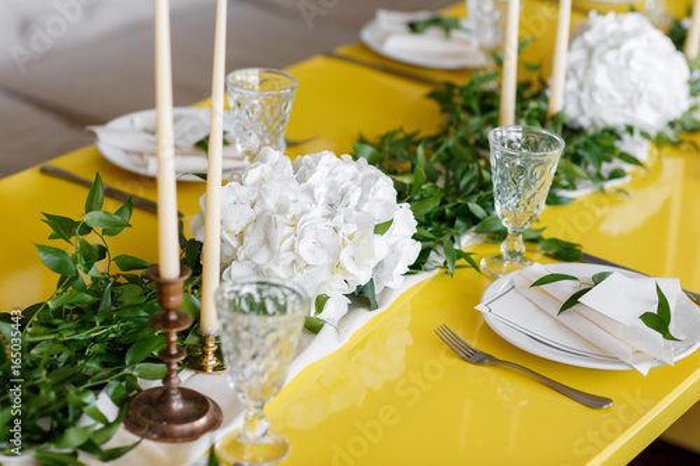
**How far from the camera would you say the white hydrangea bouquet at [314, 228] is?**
1.31 m.

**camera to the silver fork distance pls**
1.35 m.

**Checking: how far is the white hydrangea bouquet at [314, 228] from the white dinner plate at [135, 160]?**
0.51 m.

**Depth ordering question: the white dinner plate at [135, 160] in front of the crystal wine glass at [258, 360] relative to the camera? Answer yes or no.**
No.

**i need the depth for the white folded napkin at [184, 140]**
1.81 m.

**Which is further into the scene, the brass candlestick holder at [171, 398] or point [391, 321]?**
Point [391, 321].

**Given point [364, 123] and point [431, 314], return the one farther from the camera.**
Point [364, 123].

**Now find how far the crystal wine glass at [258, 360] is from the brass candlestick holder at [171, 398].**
0.12 m.

